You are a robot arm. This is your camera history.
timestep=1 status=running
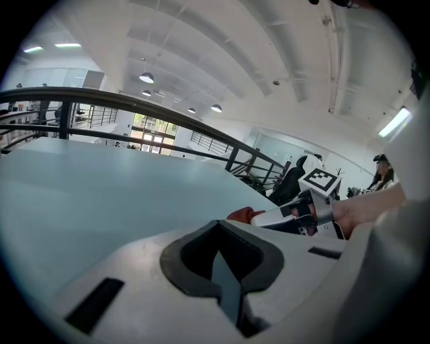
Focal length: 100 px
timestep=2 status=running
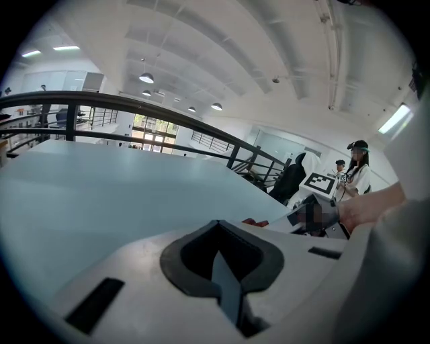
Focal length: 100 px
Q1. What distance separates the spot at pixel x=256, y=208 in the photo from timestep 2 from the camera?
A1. roughly 0.36 m

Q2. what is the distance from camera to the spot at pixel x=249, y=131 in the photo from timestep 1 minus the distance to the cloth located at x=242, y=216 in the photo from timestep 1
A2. roughly 4.45 m

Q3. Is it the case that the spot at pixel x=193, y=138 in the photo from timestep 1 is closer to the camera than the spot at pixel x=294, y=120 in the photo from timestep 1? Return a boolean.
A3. false

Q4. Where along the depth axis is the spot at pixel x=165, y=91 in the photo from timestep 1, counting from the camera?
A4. roughly 4.56 m

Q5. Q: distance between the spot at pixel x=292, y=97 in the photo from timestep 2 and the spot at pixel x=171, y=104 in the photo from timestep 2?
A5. roughly 6.53 m

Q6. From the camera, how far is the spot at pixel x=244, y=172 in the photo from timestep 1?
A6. roughly 4.43 m

